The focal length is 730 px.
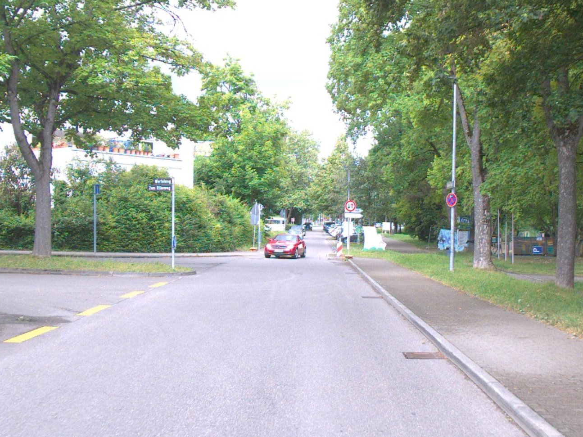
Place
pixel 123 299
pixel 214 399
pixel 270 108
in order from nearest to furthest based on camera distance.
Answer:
1. pixel 214 399
2. pixel 123 299
3. pixel 270 108

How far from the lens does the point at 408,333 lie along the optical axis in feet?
36.5

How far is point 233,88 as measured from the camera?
212ft

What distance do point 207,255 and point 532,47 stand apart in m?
28.1

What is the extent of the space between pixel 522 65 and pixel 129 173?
31.4m

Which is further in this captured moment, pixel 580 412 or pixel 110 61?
pixel 110 61

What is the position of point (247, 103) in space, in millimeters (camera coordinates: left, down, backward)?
(3899, -9883, -66264)

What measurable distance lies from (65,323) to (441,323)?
6038mm

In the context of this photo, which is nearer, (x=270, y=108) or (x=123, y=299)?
(x=123, y=299)

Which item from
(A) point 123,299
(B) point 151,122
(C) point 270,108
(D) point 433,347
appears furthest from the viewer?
(C) point 270,108

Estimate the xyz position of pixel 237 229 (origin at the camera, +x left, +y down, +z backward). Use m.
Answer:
(3.31, 0.68, -45.51)

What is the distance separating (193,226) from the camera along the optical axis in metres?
39.0

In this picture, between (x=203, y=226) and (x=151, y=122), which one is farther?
(x=203, y=226)

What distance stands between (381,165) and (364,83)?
107ft

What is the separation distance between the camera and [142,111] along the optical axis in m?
25.6

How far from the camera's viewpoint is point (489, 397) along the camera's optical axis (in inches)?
270

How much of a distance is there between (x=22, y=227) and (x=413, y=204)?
46279 millimetres

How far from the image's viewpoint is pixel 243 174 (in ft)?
201

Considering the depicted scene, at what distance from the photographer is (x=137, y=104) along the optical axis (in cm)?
2589

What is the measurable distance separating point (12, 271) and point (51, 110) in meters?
5.13

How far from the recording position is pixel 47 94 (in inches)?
961

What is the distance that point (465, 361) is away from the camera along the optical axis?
8248 mm

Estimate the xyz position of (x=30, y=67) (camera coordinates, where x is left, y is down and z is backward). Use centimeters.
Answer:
(864, -477, -2480)
